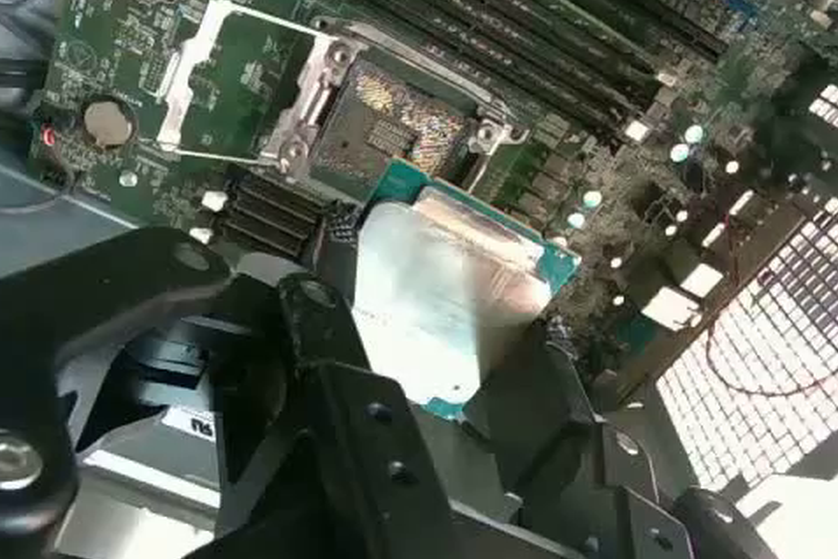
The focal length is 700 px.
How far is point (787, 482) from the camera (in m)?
0.23
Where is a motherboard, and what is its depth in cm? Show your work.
Location: (577, 72)
Opposite edges: (39, 131), (752, 131)
Size in the image = 752 − 39 = 713 px
Actual size ≈ 30.6 cm
Depth = focal length × actual size / size in the image = 700 × 30.6 / 713 = 30.0 cm
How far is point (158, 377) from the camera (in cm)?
10.3
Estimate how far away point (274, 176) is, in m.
0.32
